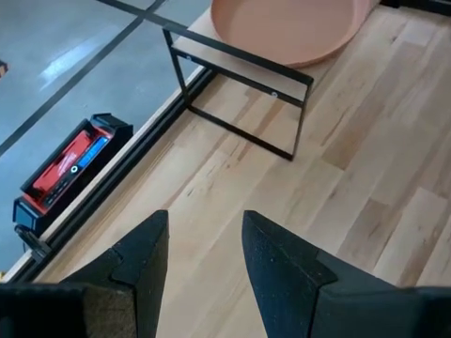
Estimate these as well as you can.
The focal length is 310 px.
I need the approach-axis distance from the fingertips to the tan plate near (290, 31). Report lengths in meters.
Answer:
Roughly 0.327 meters ahead of the tips.
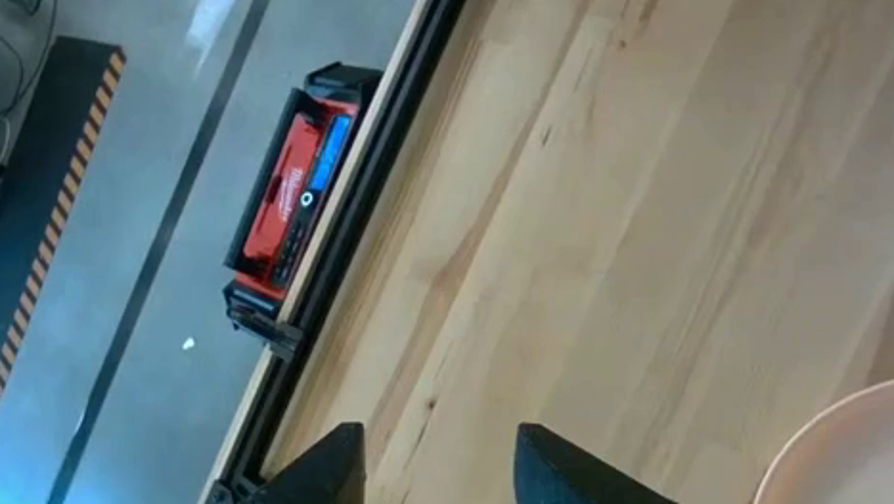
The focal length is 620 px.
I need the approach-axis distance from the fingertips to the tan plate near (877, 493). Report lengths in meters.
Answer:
Roughly 0.165 meters ahead of the tips.
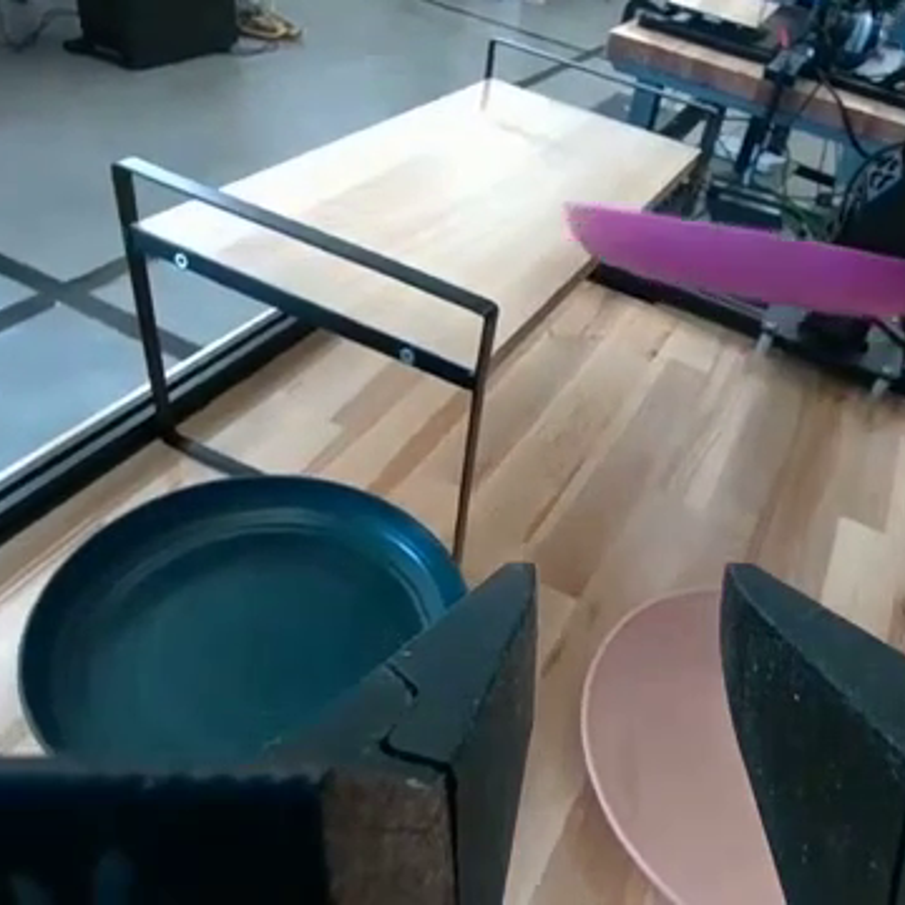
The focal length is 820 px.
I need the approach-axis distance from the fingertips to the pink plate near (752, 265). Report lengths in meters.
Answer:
Roughly 0.262 meters ahead of the tips.
